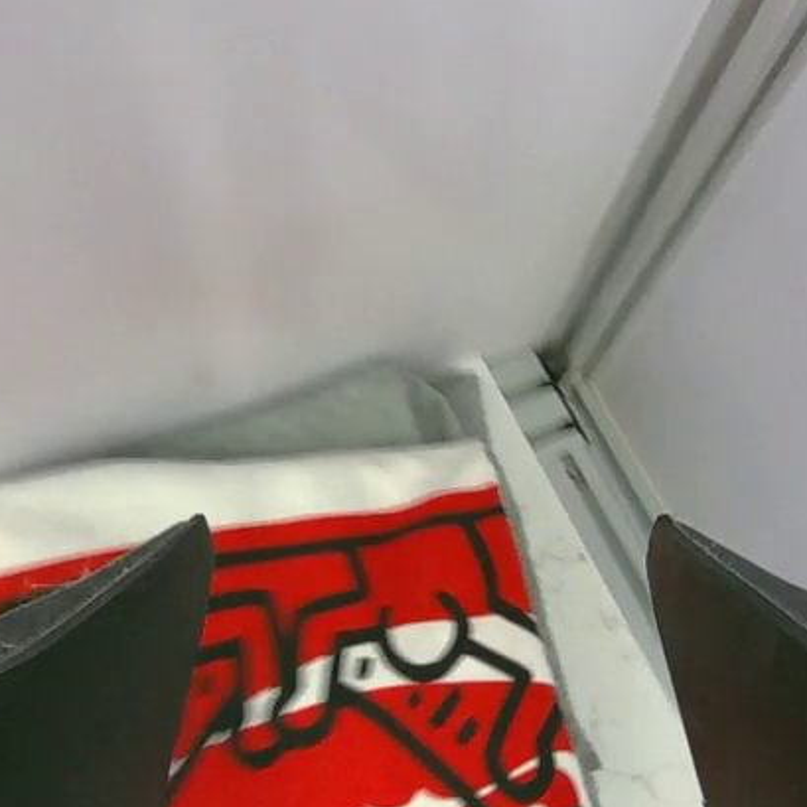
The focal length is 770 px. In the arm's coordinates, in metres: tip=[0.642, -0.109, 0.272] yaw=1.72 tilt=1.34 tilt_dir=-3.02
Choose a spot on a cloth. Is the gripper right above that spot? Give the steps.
Cloth: at (373, 754)
Going straight down, the gripper lands at: (374, 690)
Gap right in the picture ≈ 0.000 m
Gap up in the picture ≈ -0.024 m
Picture right, in the arm's axes = (cos(yaw), sin(yaw)) = (cos(1.72), sin(1.72)) = (-0.149, 0.989)
Picture up, in the arm's axes = (-sin(yaw), cos(yaw)) = (-0.989, -0.149)
Move = gap right × picture right + gap up × picture up = 0.000 × (-0.149, 0.989) + (-0.024) × (-0.989, -0.149) = (0.024, 0.004) m
Target = tip + move = (0.642, -0.109) + (0.024, 0.004) = (0.666, -0.105) m
Distance to move = √(0.024² + 0.004²) = 0.024 m
Lined up (within 0.02 m)? 0.024 ≥ 0.02, so no
